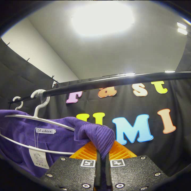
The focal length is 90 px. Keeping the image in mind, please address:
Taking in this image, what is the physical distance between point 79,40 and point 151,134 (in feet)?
8.061

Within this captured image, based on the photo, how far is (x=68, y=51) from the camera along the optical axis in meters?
2.077

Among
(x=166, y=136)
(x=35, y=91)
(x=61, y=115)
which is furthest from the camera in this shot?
(x=61, y=115)

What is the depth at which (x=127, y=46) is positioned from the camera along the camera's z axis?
5.752 ft

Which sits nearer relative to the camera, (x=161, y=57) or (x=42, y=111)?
(x=42, y=111)

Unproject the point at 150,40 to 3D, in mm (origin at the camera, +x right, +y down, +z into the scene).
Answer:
(1351, -1634, 1396)

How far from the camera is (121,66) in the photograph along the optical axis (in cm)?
247.0

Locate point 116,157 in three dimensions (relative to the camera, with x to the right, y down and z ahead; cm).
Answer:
(2.2, 8.1, 7.1)

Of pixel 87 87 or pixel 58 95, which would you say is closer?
pixel 87 87

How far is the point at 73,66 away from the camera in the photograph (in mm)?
2634

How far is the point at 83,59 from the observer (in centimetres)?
231.6

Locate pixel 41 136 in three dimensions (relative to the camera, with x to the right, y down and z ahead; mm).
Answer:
(-139, 113, 160)

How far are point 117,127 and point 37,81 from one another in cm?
121.6

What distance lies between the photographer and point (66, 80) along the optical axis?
259.7 centimetres

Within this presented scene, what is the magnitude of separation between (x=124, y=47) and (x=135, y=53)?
1.318 ft

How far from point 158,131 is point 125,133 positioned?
0.310m

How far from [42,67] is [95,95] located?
1733 millimetres

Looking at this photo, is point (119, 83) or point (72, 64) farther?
point (72, 64)

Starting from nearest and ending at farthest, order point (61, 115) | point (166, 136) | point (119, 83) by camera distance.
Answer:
point (119, 83)
point (166, 136)
point (61, 115)

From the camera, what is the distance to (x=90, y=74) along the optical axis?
2.952 meters

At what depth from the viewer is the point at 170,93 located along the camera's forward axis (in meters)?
0.727

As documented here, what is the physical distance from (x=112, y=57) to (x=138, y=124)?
2173 mm

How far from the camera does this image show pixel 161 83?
85.6 cm
